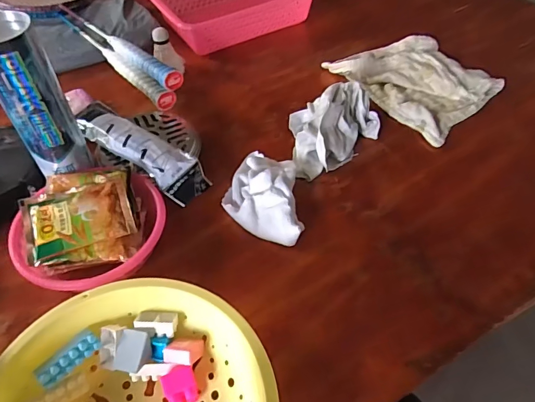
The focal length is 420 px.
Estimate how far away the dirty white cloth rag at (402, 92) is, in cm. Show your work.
Opposite edges: (324, 62), (442, 145)
Physical size ≈ 24.7 cm
Size in pixels = √((442 − 324)² + (145 − 62)²) = 144 px
Distance from the camera = focal length × physical size ÷ size in pixels = 420 × 24.7 ÷ 144 = 72.0 cm
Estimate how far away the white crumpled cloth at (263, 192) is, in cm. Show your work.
Opposite edges: (261, 153), (261, 239)
Physical size ≈ 11.3 cm
Size in pixels = 239 − 153 = 86 px
Distance from the camera = focal length × physical size ÷ size in pixels = 420 × 11.3 ÷ 86 = 55.2 cm
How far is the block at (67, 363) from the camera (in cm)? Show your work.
Opposite edges: (38, 383), (96, 335)
Physical size ≈ 7.1 cm
Size in pixels = √((96 − 38)² + (383 − 335)²) = 75 px
Distance from the camera = focal length × physical size ÷ size in pixels = 420 × 7.1 ÷ 75 = 39.8 cm
